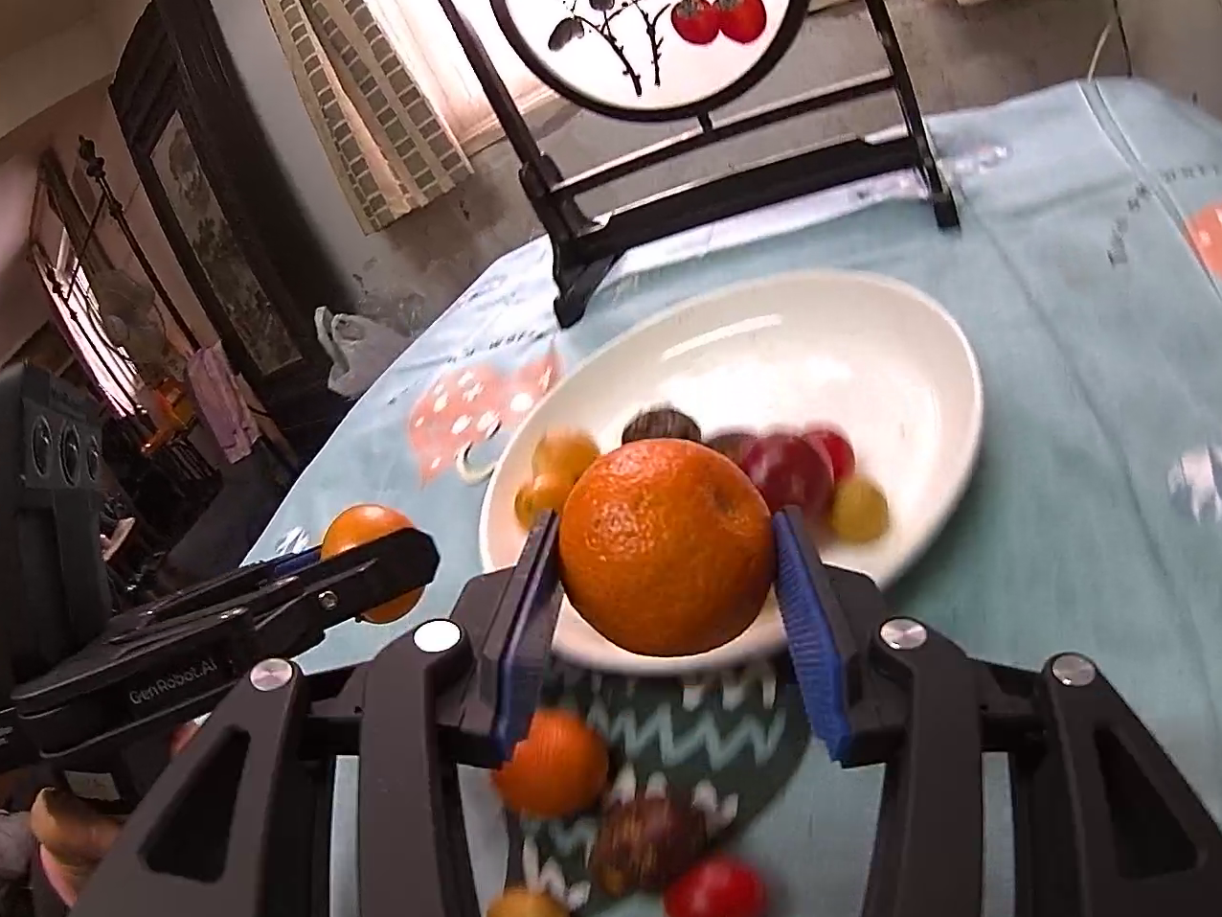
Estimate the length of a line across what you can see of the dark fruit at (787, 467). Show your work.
True span ≈ 3.6 cm
Endpoints: (766, 435), (820, 515)
Span in pixels = sqrt((820 - 766)^2 + (515 - 435)^2) = 97 px
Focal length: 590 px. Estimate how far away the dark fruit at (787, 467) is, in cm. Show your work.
Depth = focal length * true span / span in pixels = 590 * 3.6 / 97 = 21.9 cm
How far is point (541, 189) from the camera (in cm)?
53.4
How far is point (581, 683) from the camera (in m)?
0.23
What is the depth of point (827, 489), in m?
0.21
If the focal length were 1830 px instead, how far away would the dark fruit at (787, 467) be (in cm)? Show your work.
Depth = focal length * true span / span in pixels = 1830 * 3.6 / 97 = 67.9 cm
